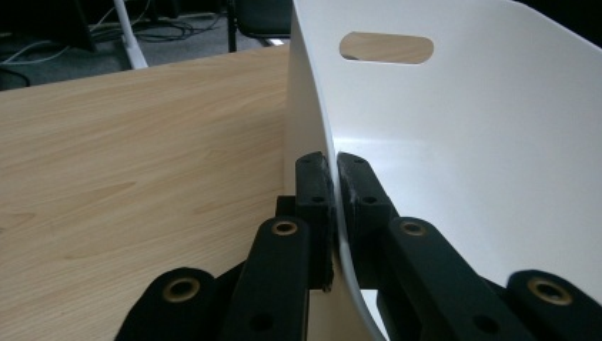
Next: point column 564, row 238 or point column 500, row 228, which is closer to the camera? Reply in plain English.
Point column 564, row 238, by the look of it.
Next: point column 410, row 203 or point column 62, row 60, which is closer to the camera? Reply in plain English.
Point column 410, row 203, by the look of it.
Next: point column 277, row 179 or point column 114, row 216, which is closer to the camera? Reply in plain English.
Point column 114, row 216, by the look of it.
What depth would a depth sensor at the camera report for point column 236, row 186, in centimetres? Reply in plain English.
27.2 centimeters.
